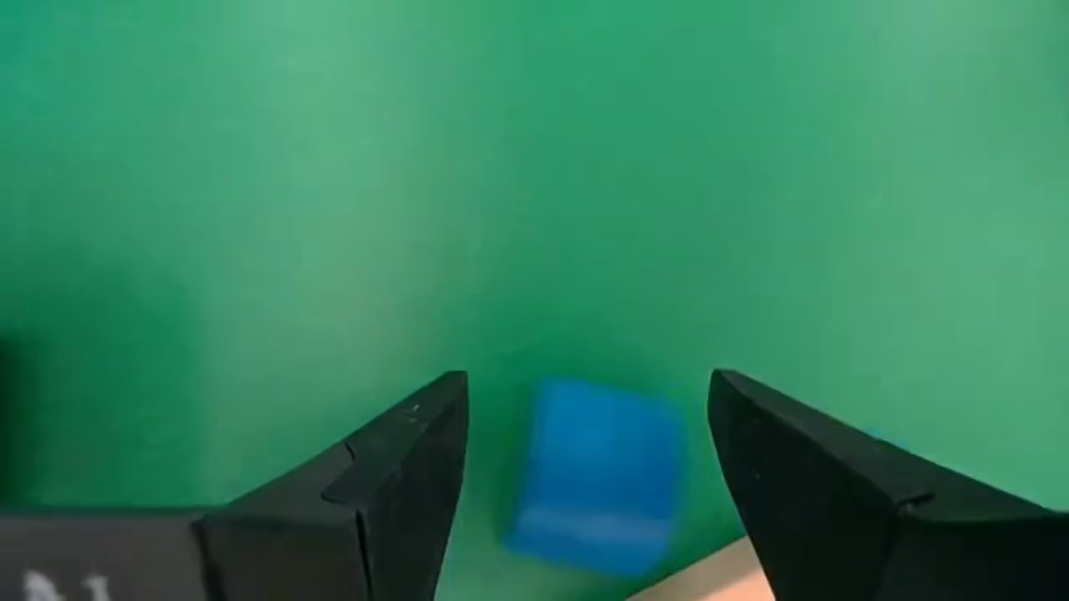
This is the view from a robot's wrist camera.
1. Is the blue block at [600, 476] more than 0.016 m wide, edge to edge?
yes
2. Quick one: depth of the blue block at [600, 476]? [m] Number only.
0.119
